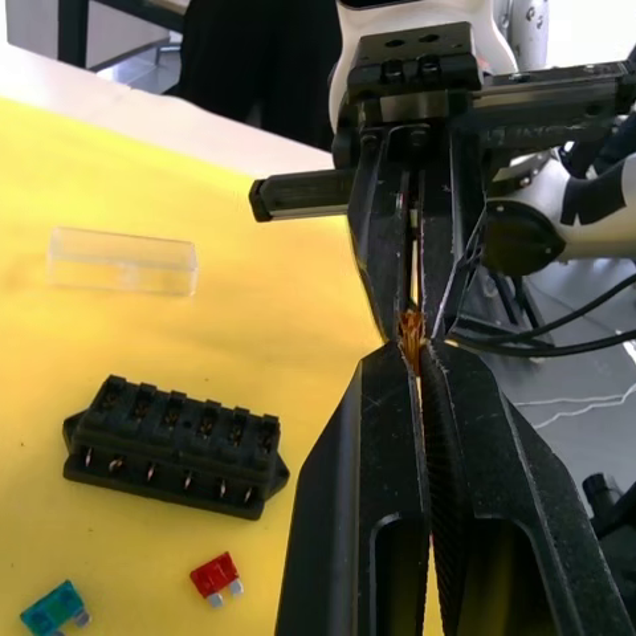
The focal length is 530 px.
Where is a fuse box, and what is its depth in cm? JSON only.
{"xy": [176, 444], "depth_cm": 23.3}
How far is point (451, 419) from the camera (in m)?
0.07
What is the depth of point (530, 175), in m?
0.32
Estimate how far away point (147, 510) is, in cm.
23.4
